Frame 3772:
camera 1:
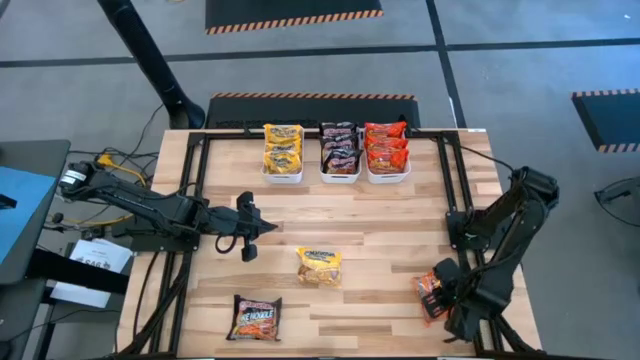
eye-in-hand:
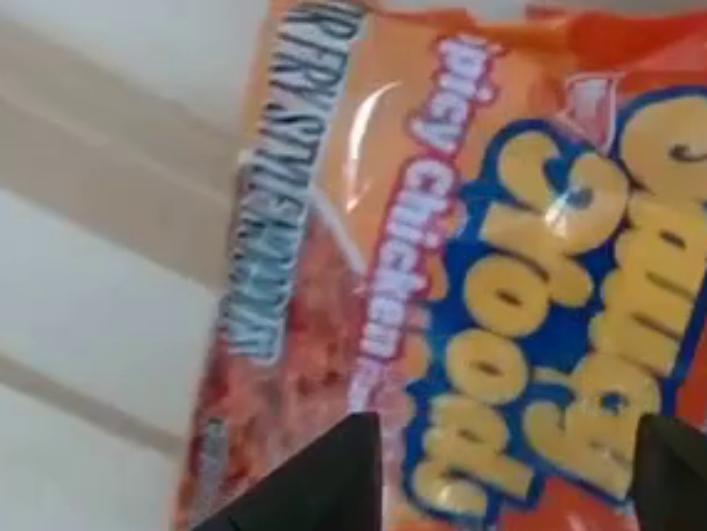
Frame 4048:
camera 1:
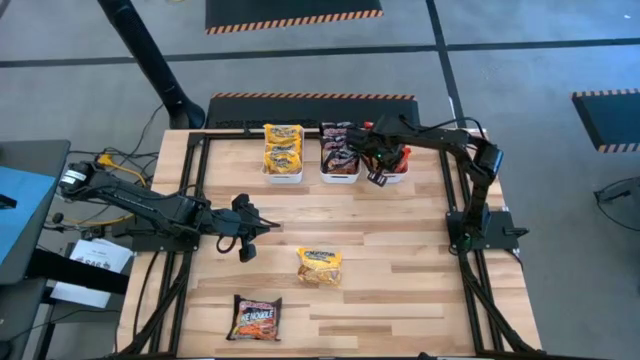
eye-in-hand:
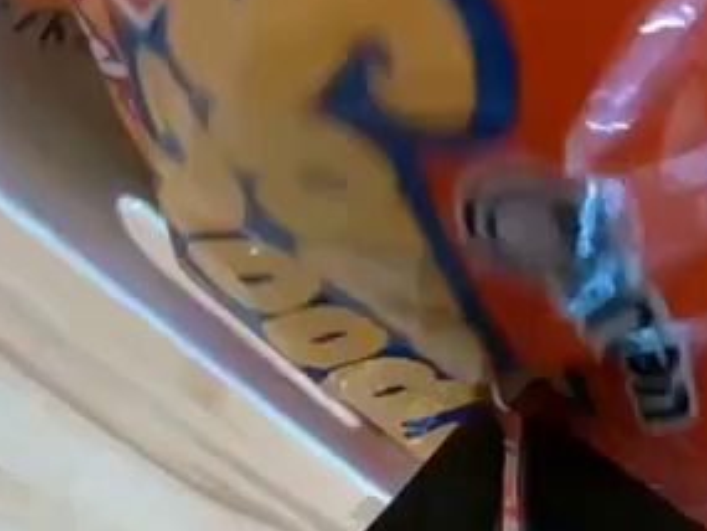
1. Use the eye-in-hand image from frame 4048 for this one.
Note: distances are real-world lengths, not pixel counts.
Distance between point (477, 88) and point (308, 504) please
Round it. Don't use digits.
seven inches
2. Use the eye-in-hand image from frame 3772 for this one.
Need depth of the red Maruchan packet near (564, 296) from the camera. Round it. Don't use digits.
five inches
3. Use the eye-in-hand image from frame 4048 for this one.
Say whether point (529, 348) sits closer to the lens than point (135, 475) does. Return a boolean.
true
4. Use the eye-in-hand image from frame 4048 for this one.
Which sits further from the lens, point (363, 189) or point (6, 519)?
point (6, 519)
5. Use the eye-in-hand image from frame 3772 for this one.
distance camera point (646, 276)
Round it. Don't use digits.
five inches
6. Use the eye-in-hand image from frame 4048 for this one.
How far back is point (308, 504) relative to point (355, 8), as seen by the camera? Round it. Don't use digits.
six inches
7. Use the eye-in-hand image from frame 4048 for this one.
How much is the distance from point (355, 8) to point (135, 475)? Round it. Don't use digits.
six inches
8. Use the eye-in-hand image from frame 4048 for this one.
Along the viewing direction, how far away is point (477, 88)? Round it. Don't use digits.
three inches
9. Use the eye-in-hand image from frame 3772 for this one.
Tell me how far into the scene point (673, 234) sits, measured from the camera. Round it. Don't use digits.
five inches
